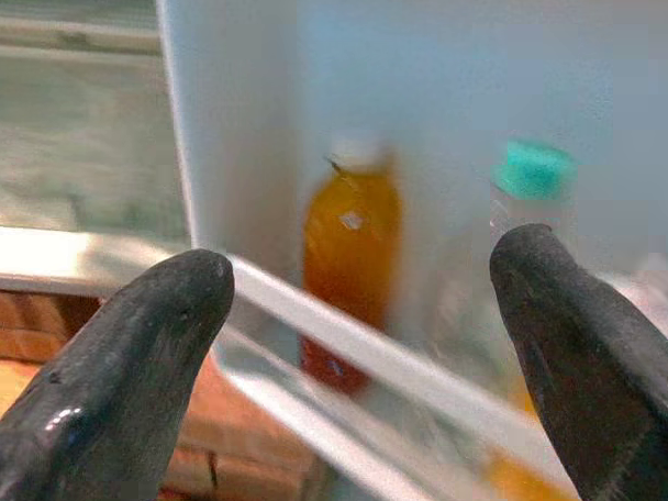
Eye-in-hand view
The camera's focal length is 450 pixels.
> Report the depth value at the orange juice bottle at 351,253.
Around 254 millimeters.
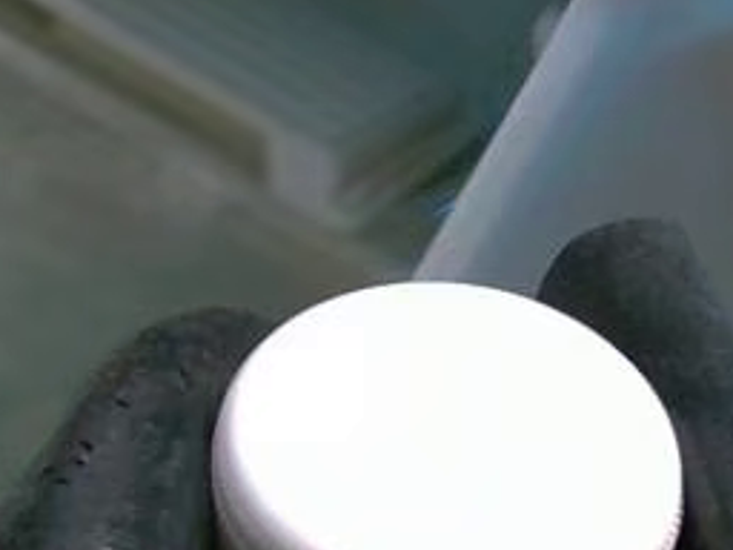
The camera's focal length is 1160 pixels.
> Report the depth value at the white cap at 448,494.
Around 65 millimeters.
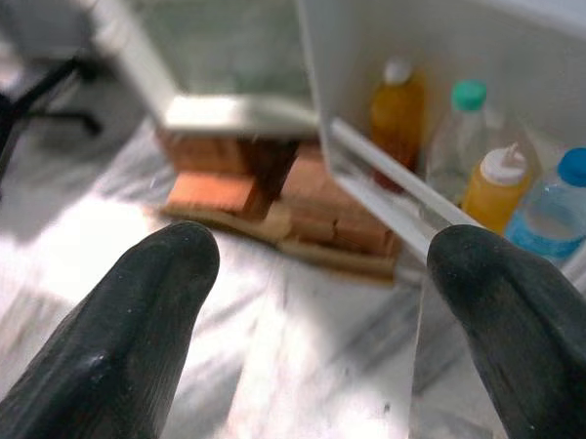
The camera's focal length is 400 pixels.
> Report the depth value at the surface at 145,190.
Around 1110 millimeters.
